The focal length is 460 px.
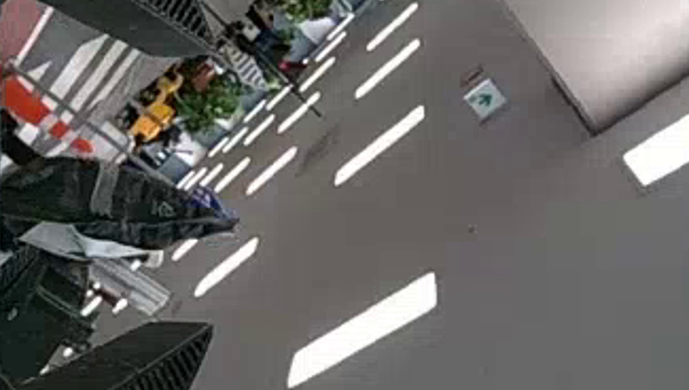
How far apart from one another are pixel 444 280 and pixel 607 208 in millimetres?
927

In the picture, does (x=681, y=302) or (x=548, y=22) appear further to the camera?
(x=548, y=22)

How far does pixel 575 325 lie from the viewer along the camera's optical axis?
171.6 centimetres

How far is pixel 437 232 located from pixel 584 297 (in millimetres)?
1161

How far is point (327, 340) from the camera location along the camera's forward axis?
299.0 centimetres

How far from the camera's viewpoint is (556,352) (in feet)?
5.608

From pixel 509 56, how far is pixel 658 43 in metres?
1.687

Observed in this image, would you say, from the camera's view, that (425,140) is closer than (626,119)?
No

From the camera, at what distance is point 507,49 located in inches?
144.01

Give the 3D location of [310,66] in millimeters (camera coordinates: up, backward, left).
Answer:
(2344, -8414, 597)

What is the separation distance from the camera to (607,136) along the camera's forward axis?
86.34 inches

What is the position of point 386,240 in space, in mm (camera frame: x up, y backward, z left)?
(-323, -3258, -309)

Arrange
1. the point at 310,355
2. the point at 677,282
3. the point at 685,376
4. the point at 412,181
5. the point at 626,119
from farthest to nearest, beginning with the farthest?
1. the point at 412,181
2. the point at 310,355
3. the point at 626,119
4. the point at 677,282
5. the point at 685,376

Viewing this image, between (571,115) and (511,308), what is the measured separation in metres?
1.221

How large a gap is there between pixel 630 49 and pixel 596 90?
8.90 inches

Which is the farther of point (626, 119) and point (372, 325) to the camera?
point (372, 325)

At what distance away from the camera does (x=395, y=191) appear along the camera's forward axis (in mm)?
3637

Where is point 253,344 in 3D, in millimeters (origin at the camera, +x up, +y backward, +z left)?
(-1210, -3803, 726)

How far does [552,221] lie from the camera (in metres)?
2.149

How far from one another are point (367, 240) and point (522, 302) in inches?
63.56

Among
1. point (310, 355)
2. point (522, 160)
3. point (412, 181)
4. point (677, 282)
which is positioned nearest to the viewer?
point (677, 282)

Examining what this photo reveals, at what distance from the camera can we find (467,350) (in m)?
2.056

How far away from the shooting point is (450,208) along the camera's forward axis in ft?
9.527
